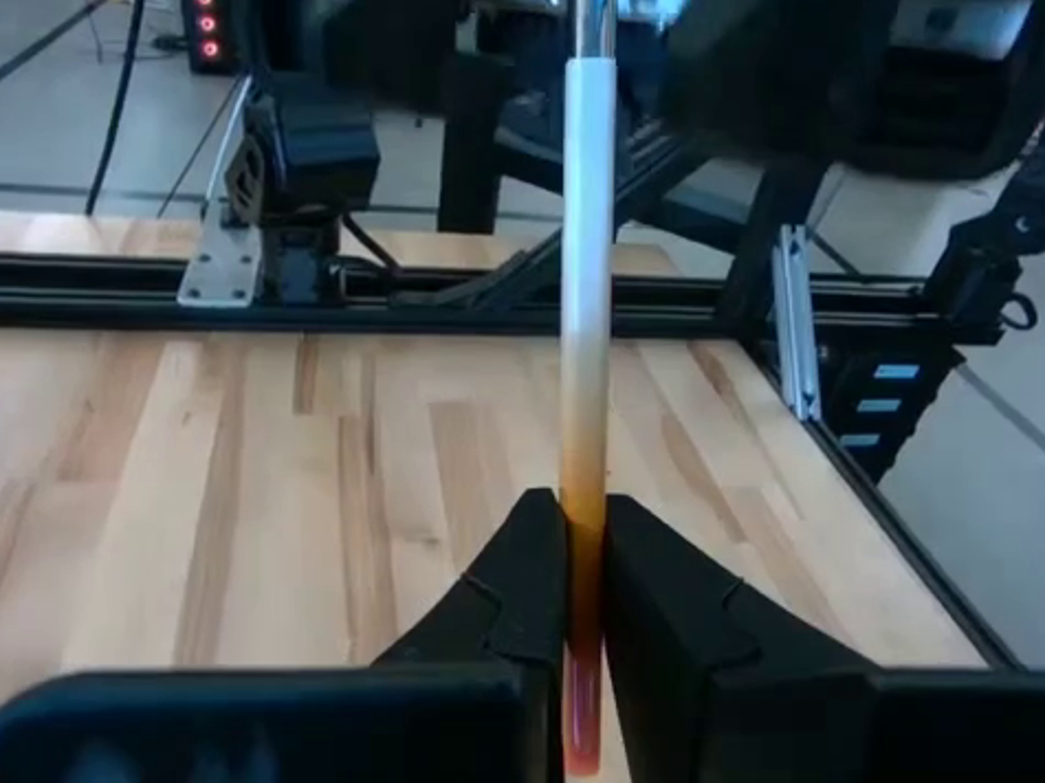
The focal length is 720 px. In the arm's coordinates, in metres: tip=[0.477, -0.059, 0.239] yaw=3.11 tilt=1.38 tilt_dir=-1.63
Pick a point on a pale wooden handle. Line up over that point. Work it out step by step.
Pale wooden handle: at (590, 258)
Going straight down, the gripper lands at: (582, 522)
Offset right in the image ≈ -0.006 m
Offset up in the image ≈ 0.001 m
Image right, in the arm's axes = (cos(yaw), sin(yaw)) = (cos(3.11), sin(3.11)) = (-1.000, 0.032)
Image up, in the arm's axes = (-sin(yaw), cos(yaw)) = (-0.032, -1.000)
Move = offset right · image right + offset up · image up = -0.006 · (-1.000, 0.032) + 0.001 · (-0.032, -1.000) = (0.006, -0.001) m
Target = tip + move = (0.477, -0.059) + (0.006, -0.001) = (0.483, -0.060) m
Length of the move = √(0.006² + (-0.001)²) = 0.006 m
Already lined up (within 0.02 m)? 0.006 < 0.02, so yes
